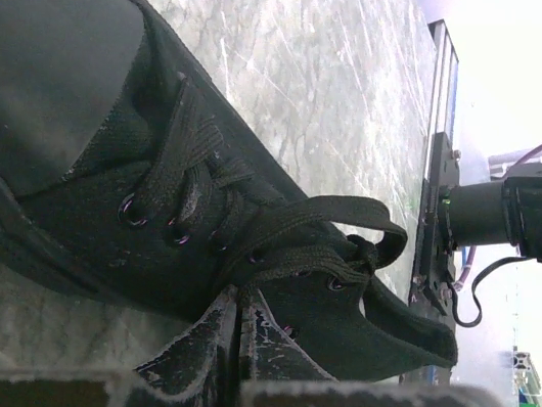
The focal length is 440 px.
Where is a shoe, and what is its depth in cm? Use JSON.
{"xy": [37, 104], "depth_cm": 9.2}
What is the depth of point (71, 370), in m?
0.138
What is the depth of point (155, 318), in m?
0.166
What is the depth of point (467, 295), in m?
0.531
